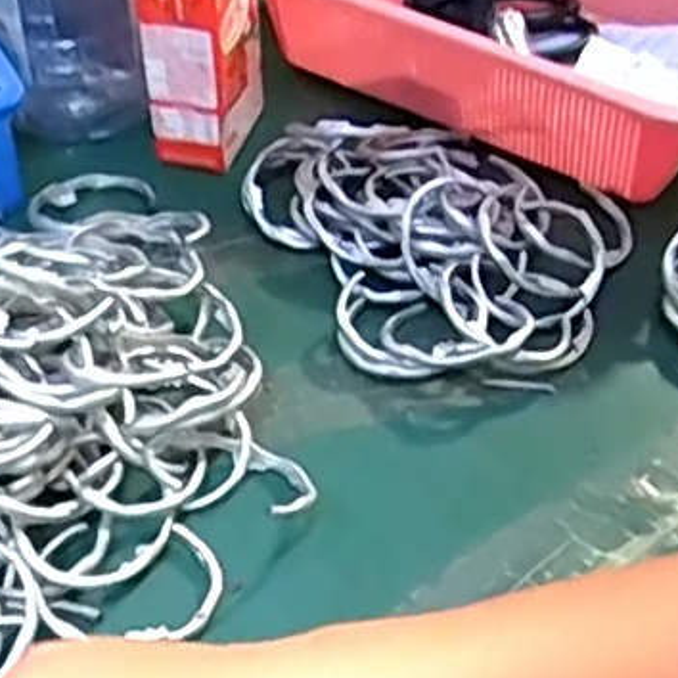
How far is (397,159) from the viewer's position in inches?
22.08

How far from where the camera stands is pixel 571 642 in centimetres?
28.3

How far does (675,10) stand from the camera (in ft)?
2.259

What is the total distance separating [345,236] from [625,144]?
14.4 cm

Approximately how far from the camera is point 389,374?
48.6 centimetres

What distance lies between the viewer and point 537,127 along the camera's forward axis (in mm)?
563

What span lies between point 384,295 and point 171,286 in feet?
0.322

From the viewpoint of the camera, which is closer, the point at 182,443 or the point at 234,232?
the point at 182,443

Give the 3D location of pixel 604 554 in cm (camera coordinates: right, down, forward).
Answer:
(10.4, 8.4, 43.0)

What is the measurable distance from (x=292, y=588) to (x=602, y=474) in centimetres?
13.9

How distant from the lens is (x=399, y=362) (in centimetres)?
48.3

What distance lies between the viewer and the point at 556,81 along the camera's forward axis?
20.66 inches

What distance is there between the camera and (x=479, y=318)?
494mm

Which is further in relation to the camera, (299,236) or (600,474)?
(299,236)

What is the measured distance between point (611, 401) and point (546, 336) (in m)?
0.043

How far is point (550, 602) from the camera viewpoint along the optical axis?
307 mm

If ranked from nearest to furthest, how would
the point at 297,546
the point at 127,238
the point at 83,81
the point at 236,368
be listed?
the point at 297,546 → the point at 236,368 → the point at 127,238 → the point at 83,81

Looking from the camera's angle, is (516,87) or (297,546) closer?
(297,546)

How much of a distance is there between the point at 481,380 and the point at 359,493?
8.5cm

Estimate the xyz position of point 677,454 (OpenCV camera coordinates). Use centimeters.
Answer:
(14.3, 4.9, 46.5)

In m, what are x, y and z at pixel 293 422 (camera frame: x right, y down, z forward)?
(-0.019, 0.035, 0.471)

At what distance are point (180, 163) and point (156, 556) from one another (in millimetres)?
242

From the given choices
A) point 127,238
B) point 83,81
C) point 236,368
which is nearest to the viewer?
point 236,368
